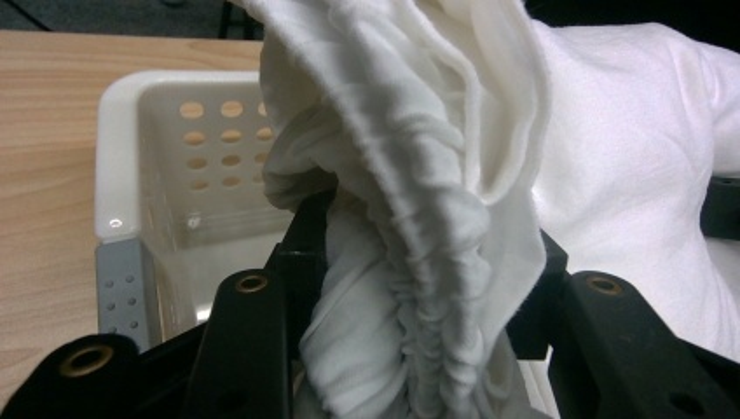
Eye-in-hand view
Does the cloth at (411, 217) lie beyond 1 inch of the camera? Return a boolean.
True
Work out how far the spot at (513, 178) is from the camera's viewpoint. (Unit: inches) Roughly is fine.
3
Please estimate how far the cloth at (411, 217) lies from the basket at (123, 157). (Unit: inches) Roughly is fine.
4
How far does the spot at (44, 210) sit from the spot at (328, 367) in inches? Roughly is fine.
7
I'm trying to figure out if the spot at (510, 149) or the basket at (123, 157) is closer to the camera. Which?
spot at (510, 149)
